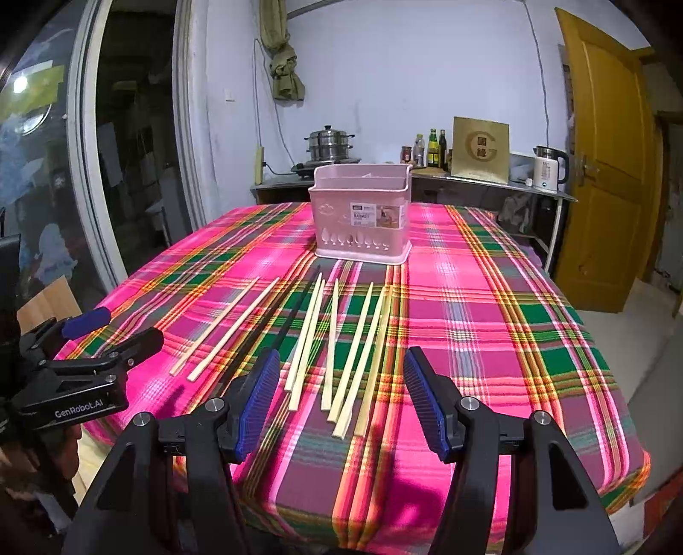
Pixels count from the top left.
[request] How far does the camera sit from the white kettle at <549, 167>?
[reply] The depth is 881 millimeters.
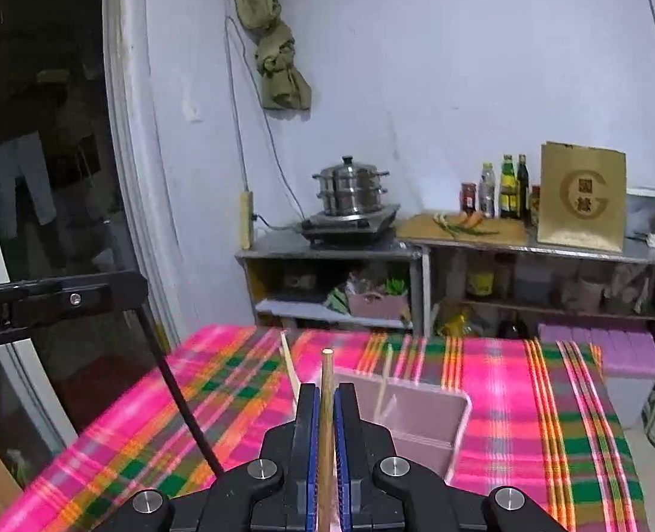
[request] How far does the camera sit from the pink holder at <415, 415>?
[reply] The depth is 310 millimeters.
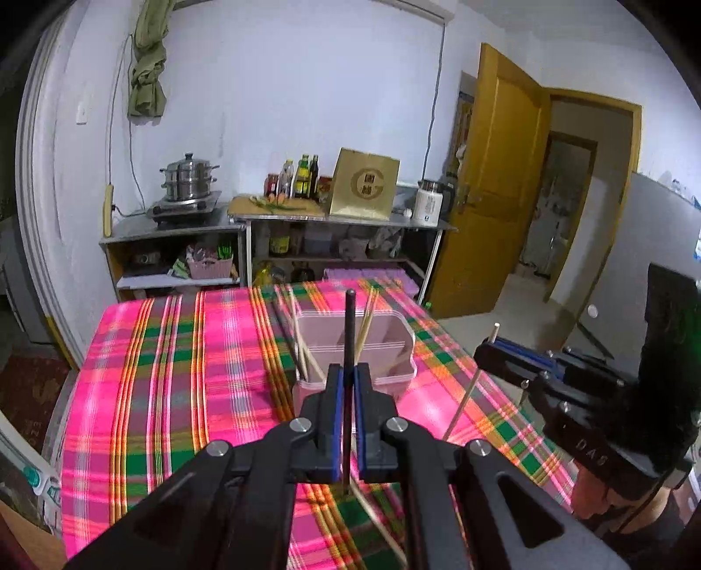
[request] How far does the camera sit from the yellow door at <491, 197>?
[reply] The depth is 1461 millimeters.
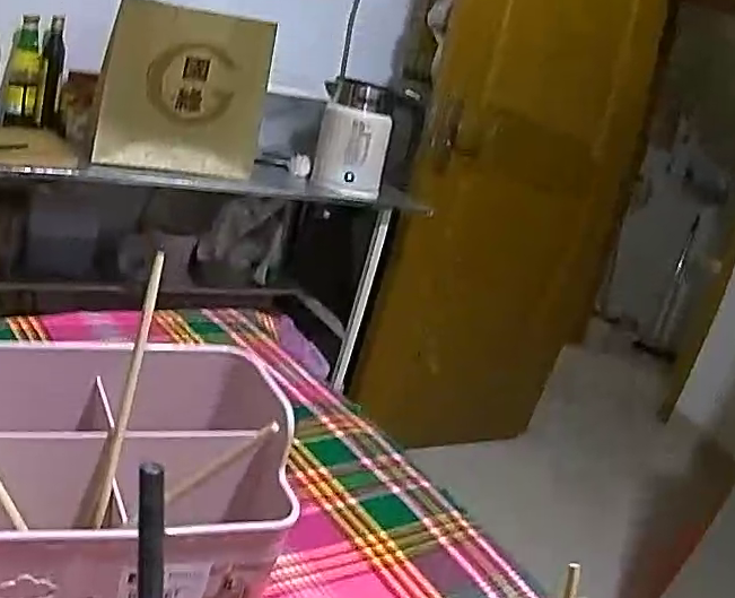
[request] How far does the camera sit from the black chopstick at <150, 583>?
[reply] The depth is 110 millimeters.
